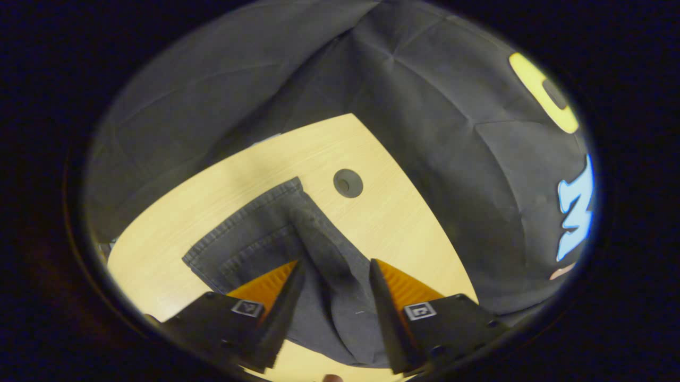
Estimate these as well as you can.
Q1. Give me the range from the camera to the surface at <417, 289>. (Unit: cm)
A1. From where the picture was taken, the surface at <417, 289> is about 8.3cm away.

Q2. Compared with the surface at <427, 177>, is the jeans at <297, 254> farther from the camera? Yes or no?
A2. no

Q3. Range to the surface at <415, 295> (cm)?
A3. The surface at <415, 295> sits 7.7cm from the camera.

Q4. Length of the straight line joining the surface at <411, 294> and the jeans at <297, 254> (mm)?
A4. The distance from the surface at <411, 294> to the jeans at <297, 254> is 183mm.

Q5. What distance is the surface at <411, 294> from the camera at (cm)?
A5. From the viewpoint of this photo, the surface at <411, 294> is 7.9cm away.

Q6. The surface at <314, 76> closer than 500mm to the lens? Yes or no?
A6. no

